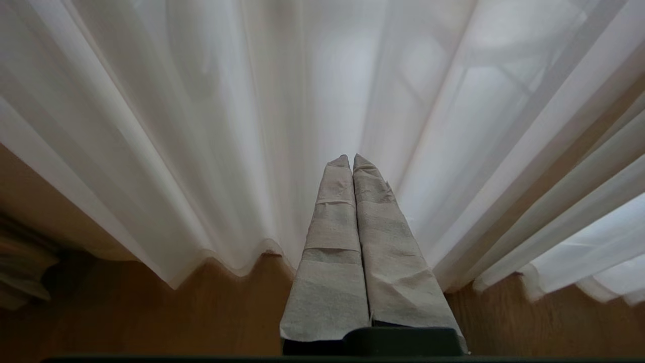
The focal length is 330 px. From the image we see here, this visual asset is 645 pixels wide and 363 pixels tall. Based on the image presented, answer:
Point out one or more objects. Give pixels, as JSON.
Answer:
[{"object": "sheer hem", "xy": [201, 242]}]

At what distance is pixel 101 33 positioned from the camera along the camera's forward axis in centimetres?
62.6

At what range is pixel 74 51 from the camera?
64.1cm
